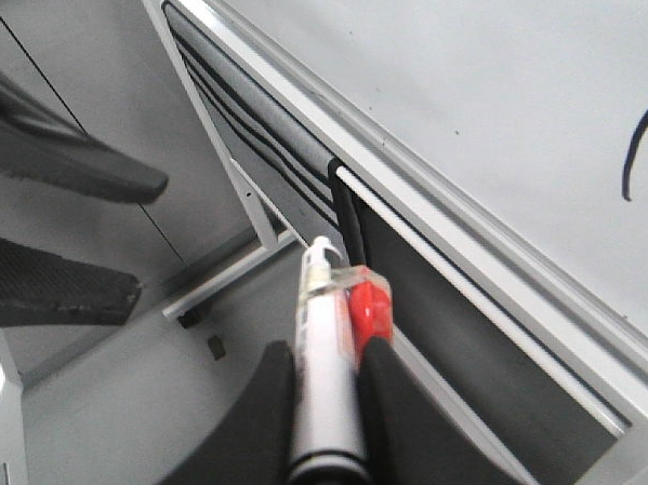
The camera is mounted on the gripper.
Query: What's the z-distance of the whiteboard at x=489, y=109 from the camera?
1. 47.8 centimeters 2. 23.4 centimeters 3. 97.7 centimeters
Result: 2. 23.4 centimeters
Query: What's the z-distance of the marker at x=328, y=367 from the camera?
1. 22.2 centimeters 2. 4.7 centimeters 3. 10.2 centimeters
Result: 3. 10.2 centimeters
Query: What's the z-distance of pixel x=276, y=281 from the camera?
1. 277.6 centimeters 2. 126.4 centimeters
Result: 2. 126.4 centimeters
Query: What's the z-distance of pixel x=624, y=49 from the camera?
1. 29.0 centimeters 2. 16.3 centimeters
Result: 2. 16.3 centimeters
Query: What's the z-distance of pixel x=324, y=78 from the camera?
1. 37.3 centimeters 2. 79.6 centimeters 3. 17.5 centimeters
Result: 1. 37.3 centimeters
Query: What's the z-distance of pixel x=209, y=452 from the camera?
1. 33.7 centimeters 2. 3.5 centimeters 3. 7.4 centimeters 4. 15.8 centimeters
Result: 3. 7.4 centimeters
